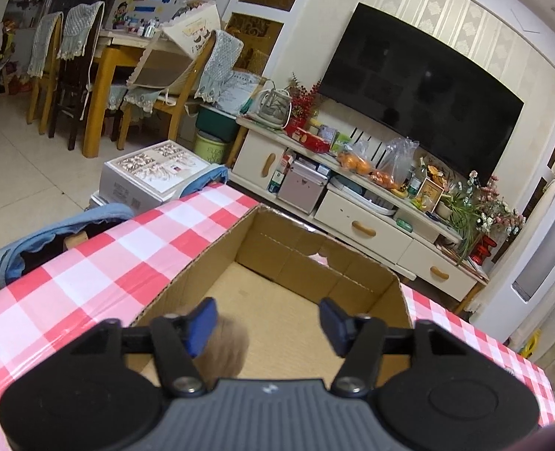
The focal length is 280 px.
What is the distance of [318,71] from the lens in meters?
1.46

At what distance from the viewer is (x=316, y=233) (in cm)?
34.1

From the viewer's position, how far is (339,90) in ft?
4.66

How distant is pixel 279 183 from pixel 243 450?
1456mm

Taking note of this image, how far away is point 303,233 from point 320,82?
1.43 m

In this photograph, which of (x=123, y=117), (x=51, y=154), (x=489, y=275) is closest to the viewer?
(x=51, y=154)

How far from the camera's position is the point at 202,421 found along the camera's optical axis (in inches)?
1.86

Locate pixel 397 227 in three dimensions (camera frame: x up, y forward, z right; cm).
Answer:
(-0.8, 133.5, 61.8)

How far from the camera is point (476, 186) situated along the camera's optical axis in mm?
1296

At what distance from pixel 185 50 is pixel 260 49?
590 mm

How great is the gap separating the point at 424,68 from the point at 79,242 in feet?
5.53

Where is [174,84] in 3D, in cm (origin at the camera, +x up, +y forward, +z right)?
(76.7, 128.2, -54.6)

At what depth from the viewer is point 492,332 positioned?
1185 mm

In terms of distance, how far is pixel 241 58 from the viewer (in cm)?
160.7

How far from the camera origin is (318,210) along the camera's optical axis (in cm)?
143.0

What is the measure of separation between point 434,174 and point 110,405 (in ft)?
5.57

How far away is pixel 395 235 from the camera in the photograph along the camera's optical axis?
1347mm

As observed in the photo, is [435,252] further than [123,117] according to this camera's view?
No

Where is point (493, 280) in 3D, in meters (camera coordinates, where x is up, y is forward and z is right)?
(-0.297, 1.213, 1.249)

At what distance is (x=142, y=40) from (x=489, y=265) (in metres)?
2.37

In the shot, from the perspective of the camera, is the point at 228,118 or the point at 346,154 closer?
the point at 346,154

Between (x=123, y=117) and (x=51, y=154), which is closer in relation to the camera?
(x=51, y=154)

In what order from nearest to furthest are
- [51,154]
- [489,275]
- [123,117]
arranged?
[51,154], [489,275], [123,117]
